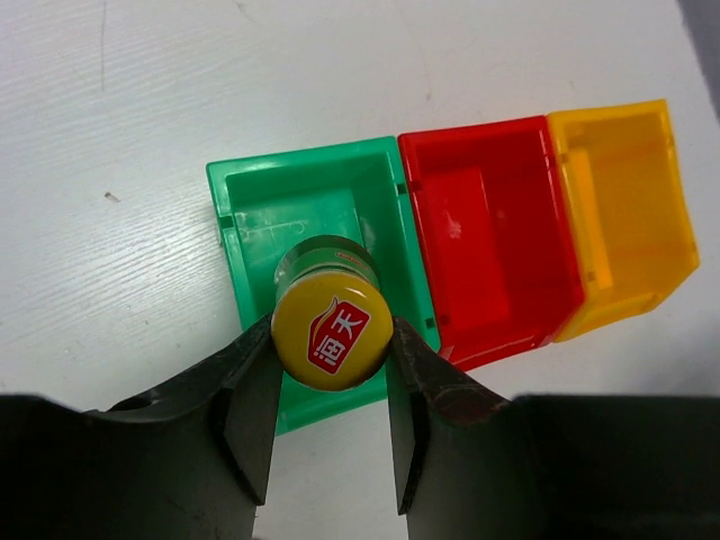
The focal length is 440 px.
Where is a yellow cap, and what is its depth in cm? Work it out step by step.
Location: (331, 317)
Endpoints: (311, 387), (349, 274)
Size in the image = sqrt((349 - 311)^2 + (387 - 274)^2) = 119 px
True size: about 3.5 cm
Depth = focal length * true size / size in the image = 440 * 3.5 / 119 = 12.9 cm
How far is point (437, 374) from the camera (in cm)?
9.2
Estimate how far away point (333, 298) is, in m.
0.121
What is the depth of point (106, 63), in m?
0.308
